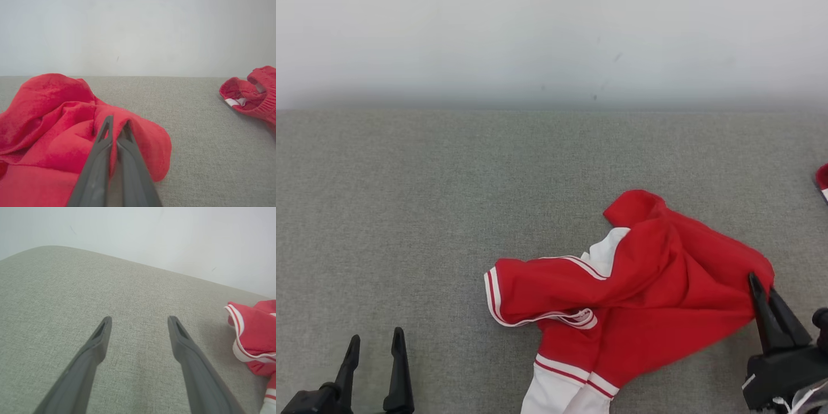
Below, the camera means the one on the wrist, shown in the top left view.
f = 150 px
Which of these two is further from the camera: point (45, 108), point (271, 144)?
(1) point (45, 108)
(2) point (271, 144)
(2)
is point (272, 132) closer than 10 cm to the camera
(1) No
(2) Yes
(1)
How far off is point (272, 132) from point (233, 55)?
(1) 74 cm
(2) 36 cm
(2)
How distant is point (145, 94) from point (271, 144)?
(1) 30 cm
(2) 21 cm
(2)
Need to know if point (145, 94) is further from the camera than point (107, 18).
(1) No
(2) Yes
(1)
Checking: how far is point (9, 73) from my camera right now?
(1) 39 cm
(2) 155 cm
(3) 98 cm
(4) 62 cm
(4)
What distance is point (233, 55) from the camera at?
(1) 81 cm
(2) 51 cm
(2)
